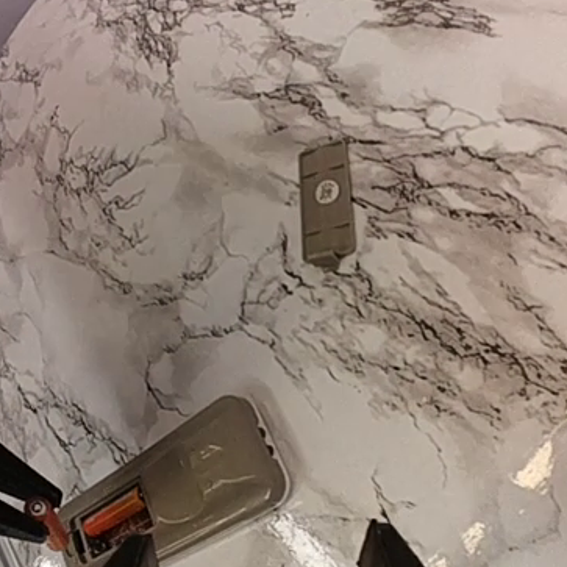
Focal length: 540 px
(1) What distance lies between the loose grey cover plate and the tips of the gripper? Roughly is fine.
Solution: The loose grey cover plate is 165 mm away.
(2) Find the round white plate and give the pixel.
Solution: I don't see a round white plate.
